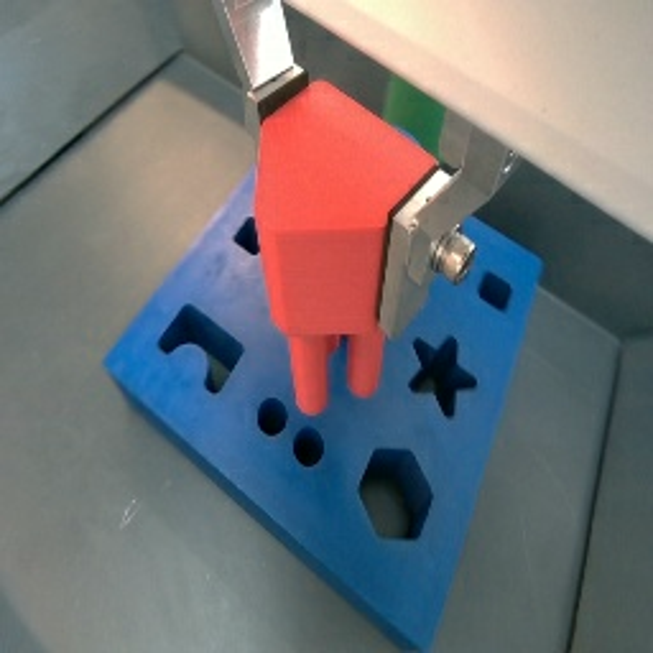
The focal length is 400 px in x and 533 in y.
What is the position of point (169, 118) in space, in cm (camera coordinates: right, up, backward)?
(-15.8, 16.4, -41.7)

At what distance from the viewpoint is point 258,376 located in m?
0.254

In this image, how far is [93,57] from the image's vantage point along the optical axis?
1.319 ft

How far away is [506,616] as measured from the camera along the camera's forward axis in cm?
25.4

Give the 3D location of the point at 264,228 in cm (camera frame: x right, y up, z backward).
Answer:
(-1.6, 2.1, -11.6)

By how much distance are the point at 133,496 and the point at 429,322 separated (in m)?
0.222

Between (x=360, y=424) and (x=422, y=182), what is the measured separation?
148mm

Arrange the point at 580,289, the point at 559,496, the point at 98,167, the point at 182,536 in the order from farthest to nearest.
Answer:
the point at 98,167
the point at 580,289
the point at 559,496
the point at 182,536

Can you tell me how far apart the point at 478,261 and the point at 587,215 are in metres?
0.098

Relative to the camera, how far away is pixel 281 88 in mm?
139

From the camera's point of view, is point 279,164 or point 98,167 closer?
point 279,164

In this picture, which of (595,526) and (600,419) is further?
(600,419)

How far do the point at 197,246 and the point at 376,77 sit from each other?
0.666ft

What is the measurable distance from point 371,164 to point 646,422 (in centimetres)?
29.2

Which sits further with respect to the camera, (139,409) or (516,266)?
(516,266)

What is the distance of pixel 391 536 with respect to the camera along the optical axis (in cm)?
26.5

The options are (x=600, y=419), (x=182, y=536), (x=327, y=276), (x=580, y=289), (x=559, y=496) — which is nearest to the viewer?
(x=327, y=276)

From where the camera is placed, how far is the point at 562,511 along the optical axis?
283 millimetres

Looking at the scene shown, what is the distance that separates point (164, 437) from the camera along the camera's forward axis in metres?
0.286

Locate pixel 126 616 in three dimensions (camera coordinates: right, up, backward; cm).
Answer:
(-11.8, -13.3, -24.1)

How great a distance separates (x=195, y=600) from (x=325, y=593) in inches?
3.22

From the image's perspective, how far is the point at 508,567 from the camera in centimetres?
26.6

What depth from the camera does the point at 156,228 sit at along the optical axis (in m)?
0.359
